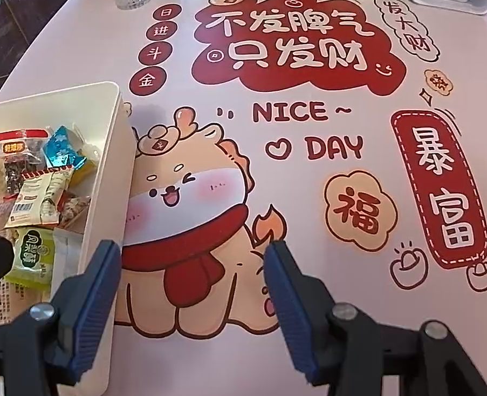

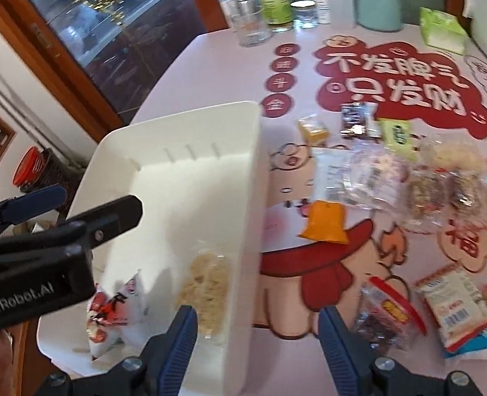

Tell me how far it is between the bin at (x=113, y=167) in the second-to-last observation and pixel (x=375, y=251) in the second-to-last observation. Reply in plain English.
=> ~26.1 cm
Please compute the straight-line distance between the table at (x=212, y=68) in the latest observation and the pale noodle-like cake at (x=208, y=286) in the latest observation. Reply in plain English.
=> Looks like 47.2 cm.
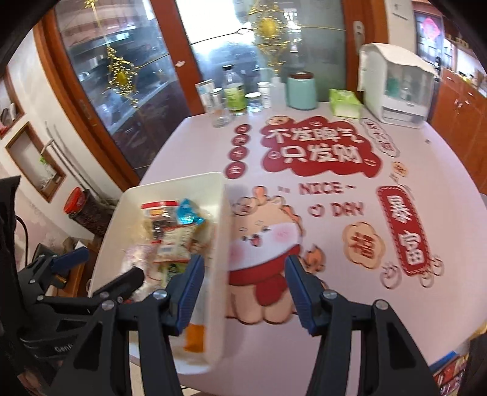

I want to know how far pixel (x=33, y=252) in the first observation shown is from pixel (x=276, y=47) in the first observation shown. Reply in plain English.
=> Straight line: 41.9 cm.
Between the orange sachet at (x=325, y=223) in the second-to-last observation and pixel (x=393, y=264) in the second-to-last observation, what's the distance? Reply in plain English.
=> About 8.5 cm apart.
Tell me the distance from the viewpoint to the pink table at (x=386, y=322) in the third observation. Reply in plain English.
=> 5.0 cm or so.
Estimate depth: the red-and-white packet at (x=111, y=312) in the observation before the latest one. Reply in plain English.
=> I'd say 23.3 cm.
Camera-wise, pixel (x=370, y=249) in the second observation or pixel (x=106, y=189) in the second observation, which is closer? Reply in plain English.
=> The closer one is pixel (x=370, y=249) in the second observation.
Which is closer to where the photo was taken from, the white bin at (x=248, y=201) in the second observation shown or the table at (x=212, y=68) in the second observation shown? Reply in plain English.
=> the white bin
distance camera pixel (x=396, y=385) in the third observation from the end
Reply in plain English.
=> 23.9 cm.
